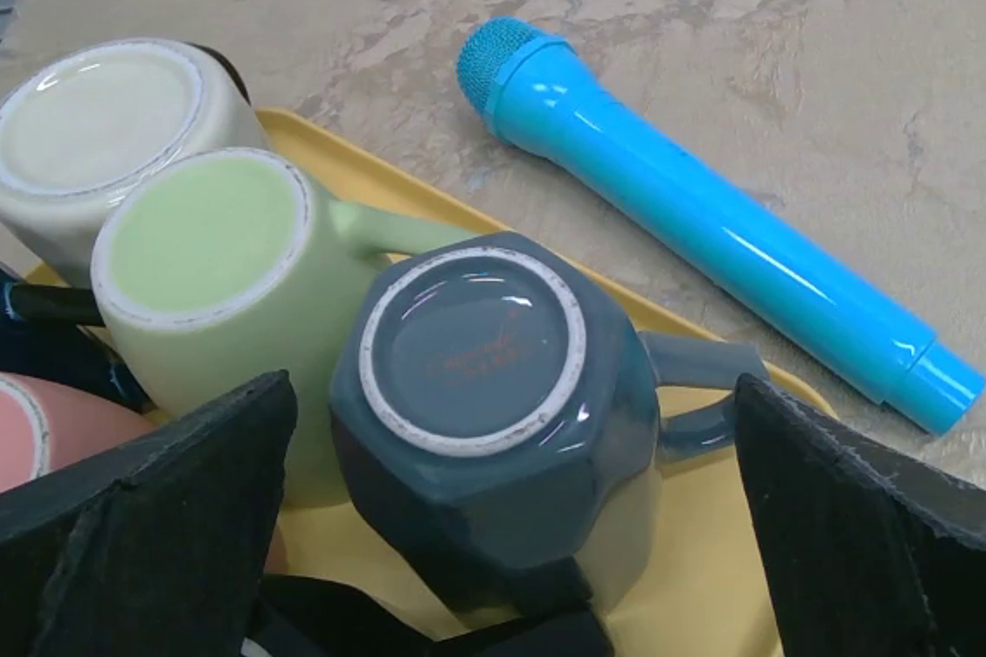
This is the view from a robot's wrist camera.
What 3D move in camera directions (left/right, up/down, forward/back) takes the yellow tray at x=690, y=624 to the position of the blue tube at x=553, y=113?
[1] right 4.1 cm, down 16.7 cm, forward 7.2 cm
[2] left 4.1 cm, down 16.7 cm, forward 7.2 cm
[3] right 4.1 cm, up 16.7 cm, forward 7.2 cm
[4] left 4.1 cm, up 16.7 cm, forward 7.2 cm
-> [4]
Judging by the picture, is the pale green mug at x=236, y=259 right of the gripper or left of it?
[1] right
[2] left
-> [2]
Across the image, toward the yellow tray at x=690, y=624, which way does the grey-blue mug at x=501, y=434 need to go? Left or right?
[1] left
[2] right
-> [2]
